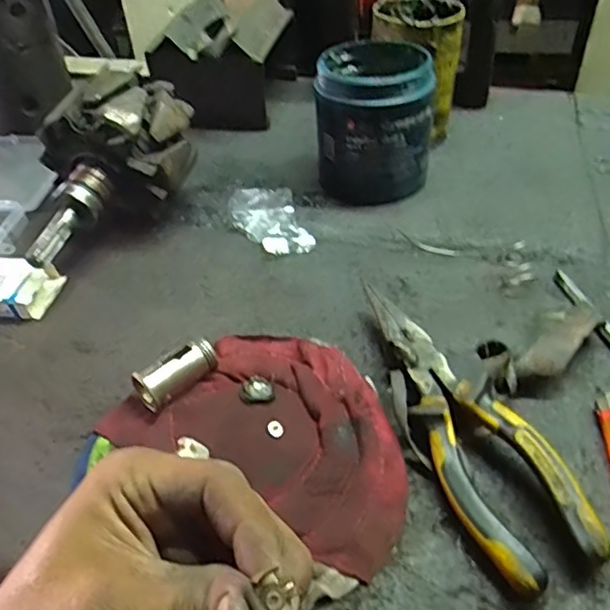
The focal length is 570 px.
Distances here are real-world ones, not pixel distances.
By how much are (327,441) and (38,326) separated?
0.23m

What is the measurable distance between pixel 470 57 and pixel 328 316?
340 mm

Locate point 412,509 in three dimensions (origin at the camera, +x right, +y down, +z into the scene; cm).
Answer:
(5.2, 9.9, 27.8)

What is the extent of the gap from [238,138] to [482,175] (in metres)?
0.24

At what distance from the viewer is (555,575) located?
250mm

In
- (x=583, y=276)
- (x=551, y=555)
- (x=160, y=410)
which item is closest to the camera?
(x=551, y=555)

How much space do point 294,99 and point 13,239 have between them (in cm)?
33.1

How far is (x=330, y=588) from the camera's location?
251 mm

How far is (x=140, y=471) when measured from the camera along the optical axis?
217 mm

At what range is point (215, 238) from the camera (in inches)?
17.86

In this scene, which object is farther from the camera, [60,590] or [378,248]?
[378,248]

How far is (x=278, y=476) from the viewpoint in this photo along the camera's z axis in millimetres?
283

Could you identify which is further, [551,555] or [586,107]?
[586,107]

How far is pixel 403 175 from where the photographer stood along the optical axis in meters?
0.46

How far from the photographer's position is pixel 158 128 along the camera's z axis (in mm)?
419

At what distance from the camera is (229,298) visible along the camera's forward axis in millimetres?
402

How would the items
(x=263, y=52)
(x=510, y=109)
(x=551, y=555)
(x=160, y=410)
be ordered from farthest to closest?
(x=510, y=109), (x=263, y=52), (x=160, y=410), (x=551, y=555)

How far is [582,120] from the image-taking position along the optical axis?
566mm

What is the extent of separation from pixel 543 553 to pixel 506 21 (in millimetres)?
941

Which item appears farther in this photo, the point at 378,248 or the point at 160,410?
the point at 378,248

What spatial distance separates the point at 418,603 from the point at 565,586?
6.3cm

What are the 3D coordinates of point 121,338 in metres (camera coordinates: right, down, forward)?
(-0.122, 0.022, 0.381)

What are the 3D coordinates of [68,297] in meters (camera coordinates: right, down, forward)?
(-0.171, -0.005, 0.416)
